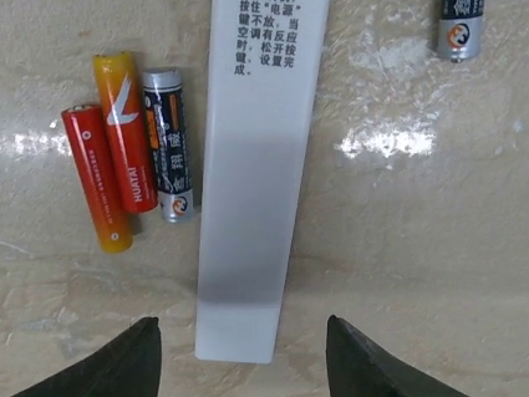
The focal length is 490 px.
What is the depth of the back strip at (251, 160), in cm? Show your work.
Physical size ~ 2.9 cm
Opposite edges: (204, 158), (304, 164)
Size in the image = sqrt((304 - 204)**2 + (164 - 158)**2) = 100 px
Distance = focal length * physical size / size in the image = 490 * 2.9 / 100 = 14.2 cm
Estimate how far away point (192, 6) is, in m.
0.123
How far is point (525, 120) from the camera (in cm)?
13.9
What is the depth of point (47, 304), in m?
0.171
